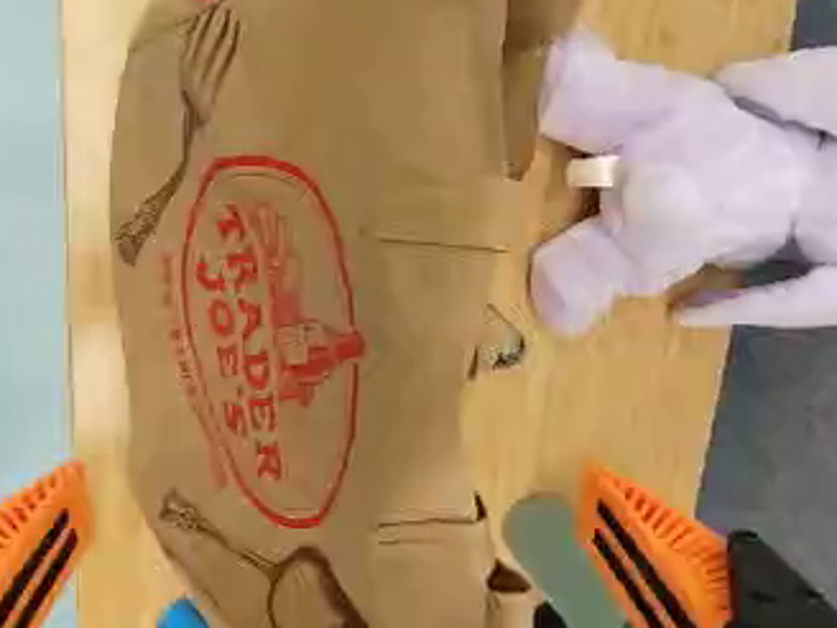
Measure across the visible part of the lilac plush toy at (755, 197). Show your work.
Actual span ≈ 19.8 cm
Edges: (748, 323), (764, 60)
Span in the image = √((764 − 748)² + (323 − 60)²) = 263 px
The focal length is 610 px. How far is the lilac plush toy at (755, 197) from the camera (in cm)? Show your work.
Depth = focal length × actual span ÷ span in the image = 610 × 19.8 ÷ 263 = 45.9 cm
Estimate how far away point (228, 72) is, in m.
0.252
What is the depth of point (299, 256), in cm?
26.4
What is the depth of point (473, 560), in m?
0.208
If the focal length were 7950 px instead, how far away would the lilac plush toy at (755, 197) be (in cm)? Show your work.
Depth = focal length × actual span ÷ span in the image = 7950 × 19.8 ÷ 263 = 598.5 cm
